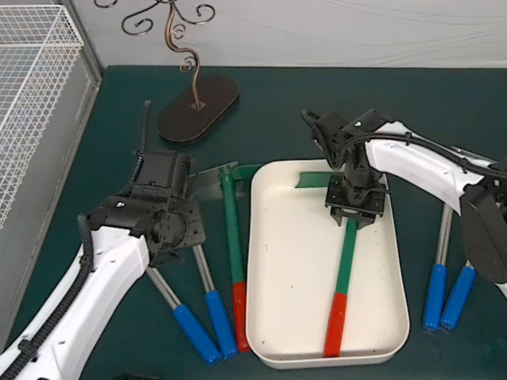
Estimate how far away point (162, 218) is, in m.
0.590
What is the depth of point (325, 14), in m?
1.162
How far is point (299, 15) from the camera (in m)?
1.156
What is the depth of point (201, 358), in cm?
80.7
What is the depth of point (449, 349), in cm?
83.6
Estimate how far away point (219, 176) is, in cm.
102.0
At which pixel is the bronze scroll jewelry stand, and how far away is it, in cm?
(192, 110), 114.1 cm
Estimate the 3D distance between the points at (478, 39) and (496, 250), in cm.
74.3
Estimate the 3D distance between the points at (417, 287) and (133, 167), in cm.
53.2
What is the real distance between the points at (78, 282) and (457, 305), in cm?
61.5
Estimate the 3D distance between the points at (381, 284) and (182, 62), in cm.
58.5
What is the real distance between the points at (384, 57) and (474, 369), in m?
0.698
